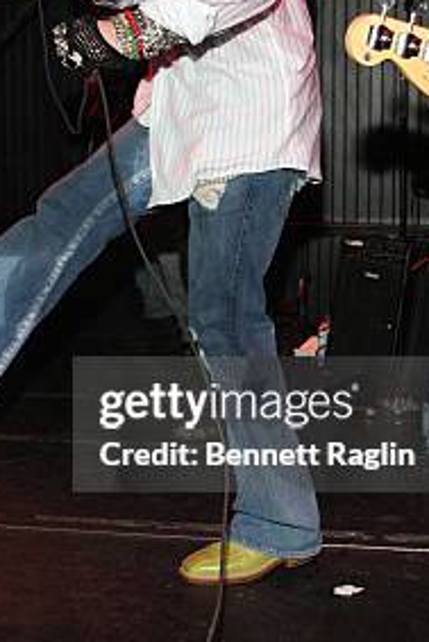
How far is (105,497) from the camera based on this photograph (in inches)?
139

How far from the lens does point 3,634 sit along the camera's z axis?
8.38 ft

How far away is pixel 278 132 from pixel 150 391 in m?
2.06

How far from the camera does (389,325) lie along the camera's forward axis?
4.49 meters

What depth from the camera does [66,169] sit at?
21.2 feet

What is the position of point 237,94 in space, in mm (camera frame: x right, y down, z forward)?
(47, -465, 2540)

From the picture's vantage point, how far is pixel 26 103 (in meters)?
6.47

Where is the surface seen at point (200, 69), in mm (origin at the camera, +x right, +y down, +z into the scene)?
(-28, -520, 2556)

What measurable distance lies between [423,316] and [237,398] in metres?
1.89

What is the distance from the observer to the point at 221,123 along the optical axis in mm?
2522

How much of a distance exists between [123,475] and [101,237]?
1259 millimetres

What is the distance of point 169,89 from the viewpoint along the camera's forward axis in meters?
2.58

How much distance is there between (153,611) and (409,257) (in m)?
2.18

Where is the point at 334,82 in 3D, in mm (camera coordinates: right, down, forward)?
(590, -1163, 6061)

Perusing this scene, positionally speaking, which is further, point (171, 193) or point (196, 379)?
point (196, 379)

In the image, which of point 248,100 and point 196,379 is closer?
point 248,100

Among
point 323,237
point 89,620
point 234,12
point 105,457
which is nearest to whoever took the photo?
point 234,12

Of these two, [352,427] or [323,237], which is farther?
[323,237]

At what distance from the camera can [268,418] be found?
105 inches

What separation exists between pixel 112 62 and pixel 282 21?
57cm

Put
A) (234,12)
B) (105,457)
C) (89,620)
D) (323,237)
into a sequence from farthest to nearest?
(323,237), (105,457), (89,620), (234,12)

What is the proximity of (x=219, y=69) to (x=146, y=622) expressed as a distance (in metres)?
1.14

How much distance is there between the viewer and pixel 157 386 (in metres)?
4.49
